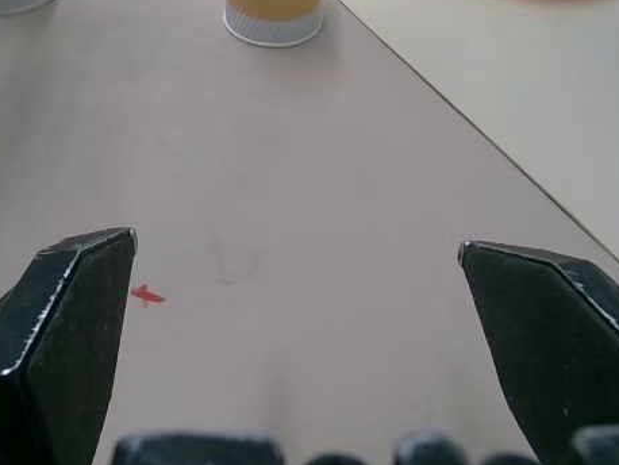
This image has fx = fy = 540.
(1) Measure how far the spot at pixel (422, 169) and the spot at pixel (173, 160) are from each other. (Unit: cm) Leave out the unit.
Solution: 14.1
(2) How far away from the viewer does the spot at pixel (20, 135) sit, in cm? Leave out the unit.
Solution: 28.9
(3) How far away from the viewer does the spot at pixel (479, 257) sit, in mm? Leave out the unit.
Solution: 101
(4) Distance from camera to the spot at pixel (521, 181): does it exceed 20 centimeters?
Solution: Yes
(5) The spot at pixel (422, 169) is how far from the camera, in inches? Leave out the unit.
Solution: 12.2
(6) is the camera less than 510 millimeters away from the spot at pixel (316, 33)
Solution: Yes
